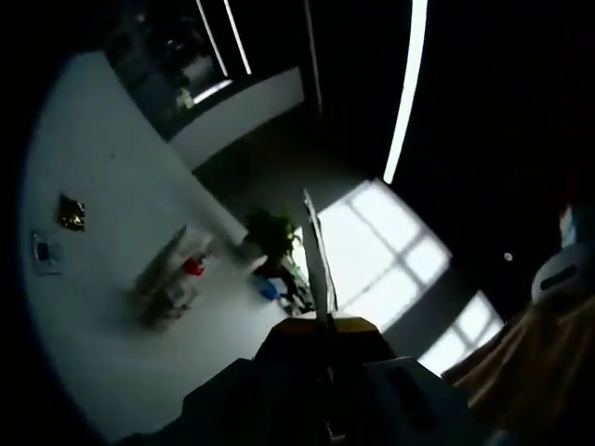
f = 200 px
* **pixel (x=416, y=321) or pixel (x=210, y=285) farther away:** pixel (x=416, y=321)
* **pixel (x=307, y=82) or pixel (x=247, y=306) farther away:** pixel (x=307, y=82)
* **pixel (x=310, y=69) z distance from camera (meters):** 2.21
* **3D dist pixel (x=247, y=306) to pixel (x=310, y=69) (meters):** 3.07
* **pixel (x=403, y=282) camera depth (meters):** 2.24
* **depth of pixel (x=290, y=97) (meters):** 2.51
